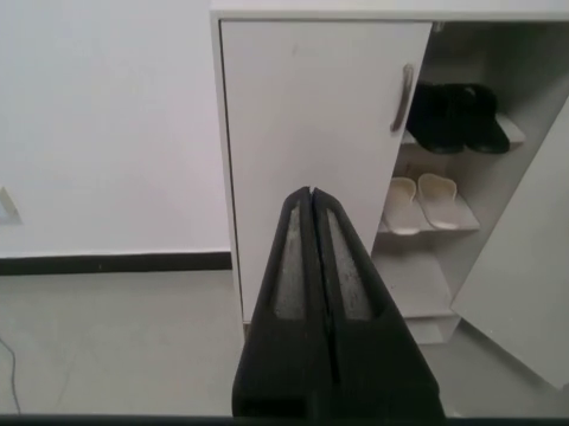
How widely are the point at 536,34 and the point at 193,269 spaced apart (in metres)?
0.982

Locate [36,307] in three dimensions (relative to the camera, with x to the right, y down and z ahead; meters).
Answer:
(-0.693, 0.263, 1.068)

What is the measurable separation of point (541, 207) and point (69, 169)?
98.6cm

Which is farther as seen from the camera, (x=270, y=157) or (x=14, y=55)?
(x=14, y=55)

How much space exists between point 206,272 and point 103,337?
1.070 feet

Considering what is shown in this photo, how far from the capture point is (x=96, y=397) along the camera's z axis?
2.976 ft

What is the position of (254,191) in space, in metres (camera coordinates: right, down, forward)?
(-0.049, -0.034, 0.617)

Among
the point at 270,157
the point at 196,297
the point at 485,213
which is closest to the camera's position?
the point at 270,157

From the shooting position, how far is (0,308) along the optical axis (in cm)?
106.1

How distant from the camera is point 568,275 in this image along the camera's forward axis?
68.6 cm

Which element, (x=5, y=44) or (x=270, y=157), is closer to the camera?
(x=270, y=157)

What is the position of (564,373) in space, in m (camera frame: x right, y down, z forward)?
(0.552, 0.317, 0.770)

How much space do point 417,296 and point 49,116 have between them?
0.944 m

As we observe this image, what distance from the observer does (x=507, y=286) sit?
790 millimetres

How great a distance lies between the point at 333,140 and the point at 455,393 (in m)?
0.767

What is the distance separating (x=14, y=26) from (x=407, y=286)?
1002 millimetres

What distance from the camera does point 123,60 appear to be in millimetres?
762

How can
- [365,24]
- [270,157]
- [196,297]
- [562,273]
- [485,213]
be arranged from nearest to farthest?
1. [365,24]
2. [270,157]
3. [562,273]
4. [485,213]
5. [196,297]

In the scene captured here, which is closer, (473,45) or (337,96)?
(337,96)

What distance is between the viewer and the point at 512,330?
0.825m

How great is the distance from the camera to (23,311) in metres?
1.055

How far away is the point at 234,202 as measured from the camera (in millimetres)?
616

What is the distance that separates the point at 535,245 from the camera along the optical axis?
71.2 cm
